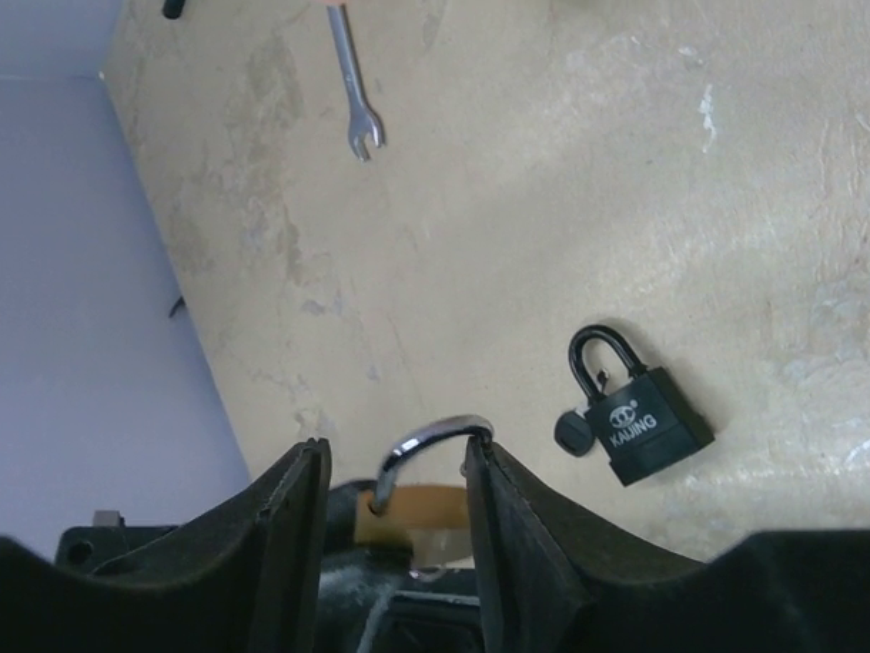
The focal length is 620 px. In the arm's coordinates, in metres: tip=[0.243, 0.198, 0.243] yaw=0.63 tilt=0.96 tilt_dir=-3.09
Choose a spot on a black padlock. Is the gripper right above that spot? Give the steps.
Black padlock: at (649, 428)
Spot straight below the gripper: (776, 285)
Offset right in the image ≈ -0.038 m
Offset up in the image ≈ -0.081 m
Image right, in the arm's axes = (cos(yaw), sin(yaw)) = (cos(0.63), sin(0.63)) = (0.808, 0.589)
Image up, in the arm's axes = (-sin(yaw), cos(yaw)) = (-0.589, 0.808)
Move = offset right · image right + offset up · image up = -0.038 · (0.808, 0.589) + (-0.081) · (-0.589, 0.808) = (0.017, -0.088) m
Goal = tip + move = (0.243, 0.198) + (0.017, -0.088) = (0.260, 0.110) m
Length of the move = √(0.017² + (-0.088)²) = 0.090 m
Lined up (within 0.02 m)? 0.090 ≥ 0.02, so no
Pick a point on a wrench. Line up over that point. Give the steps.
Wrench: at (362, 120)
Spot straight below the gripper: (776, 285)
Offset right in the image ≈ -0.292 m
Offset up in the image ≈ 0.069 m
Image right, in the arm's axes = (cos(yaw), sin(yaw)) = (cos(0.63), sin(0.63)) = (0.808, 0.589)
Image up, in the arm's axes = (-sin(yaw), cos(yaw)) = (-0.589, 0.808)
Move = offset right · image right + offset up · image up = -0.292 · (0.808, 0.589) + 0.069 · (-0.589, 0.808) = (-0.277, -0.116) m
Goal = tip + move = (0.243, 0.198) + (-0.277, -0.116) = (-0.034, 0.082) m
Length of the move = √((-0.277)² + (-0.116)²) = 0.300 m
Already lined up (within 0.02 m)? 0.300 ≥ 0.02, so no
